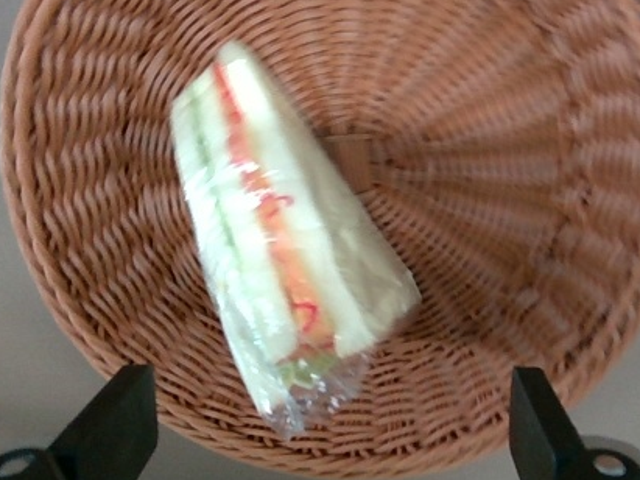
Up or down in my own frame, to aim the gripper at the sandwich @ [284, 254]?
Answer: up
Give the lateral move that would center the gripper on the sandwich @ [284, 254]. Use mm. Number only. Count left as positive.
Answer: +21
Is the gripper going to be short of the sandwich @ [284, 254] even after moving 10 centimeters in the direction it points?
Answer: no
